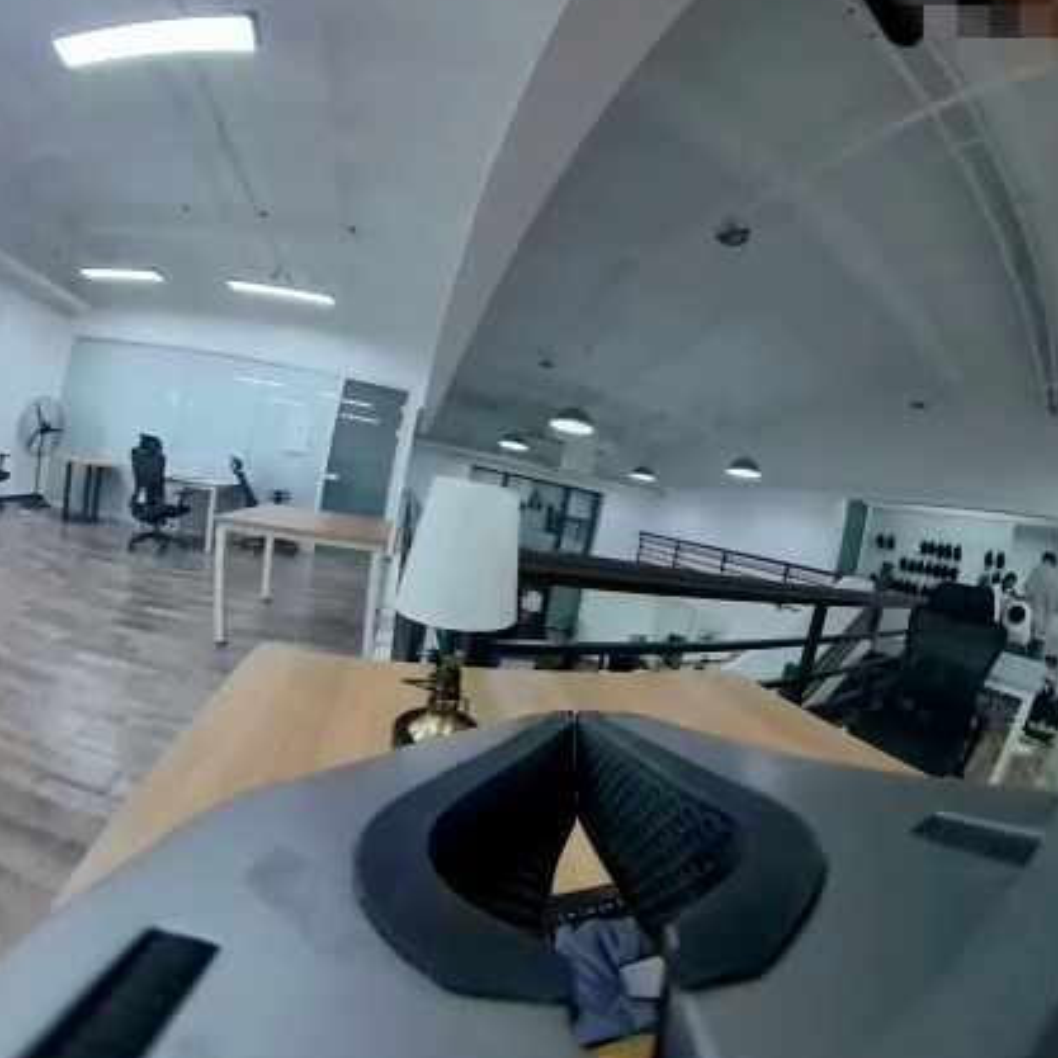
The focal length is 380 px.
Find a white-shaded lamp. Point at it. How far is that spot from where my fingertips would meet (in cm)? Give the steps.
Where the fingertips would meet: at (593, 701), depth ≈ 11.0 cm
White-shaded lamp: at (460, 584), depth ≈ 42.1 cm
Ahead = object depth − fingertip depth = 42.1 − 11.0 = 31.1 cm
Right of the fingertips ≈ -12.8 cm
Down from the fingertips ≈ 1.3 cm
Total distance = √(ahead² + right² + down²) = √(31.1² + (-12.8)² + 1.3²) = 33.7 cm
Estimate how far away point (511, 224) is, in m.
1.208
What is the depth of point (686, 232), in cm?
247.3
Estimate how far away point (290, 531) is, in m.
1.792
